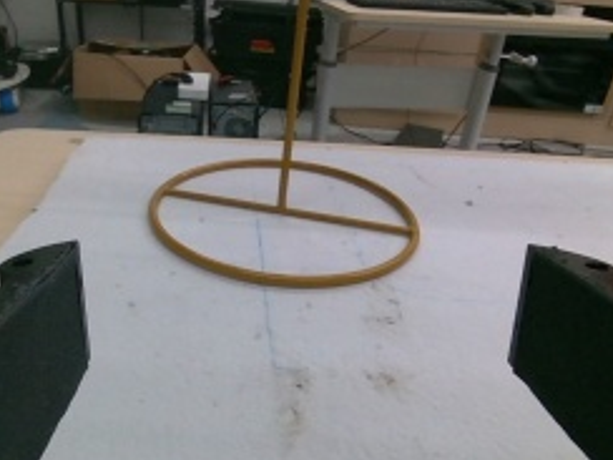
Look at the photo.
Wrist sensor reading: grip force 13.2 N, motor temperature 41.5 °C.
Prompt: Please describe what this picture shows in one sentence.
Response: A yellowish-brown ring with a crossbar and an upright rod stands on a white-covered table between two dark gripper fingers, with a cardboard box, equipment and another desk in the background.

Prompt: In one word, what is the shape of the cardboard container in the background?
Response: Box

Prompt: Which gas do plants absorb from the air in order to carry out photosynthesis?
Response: Plants absorb carbon dioxide from the air for photosynthesis.

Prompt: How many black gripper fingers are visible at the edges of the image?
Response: Two black gripper fingers are visible.

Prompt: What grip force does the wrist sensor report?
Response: 13.2 N

Prompt: Which is the more faraway one, the point at (x=149, y=144) or the point at (x=553, y=395)?
Response: The point at (x=149, y=144).

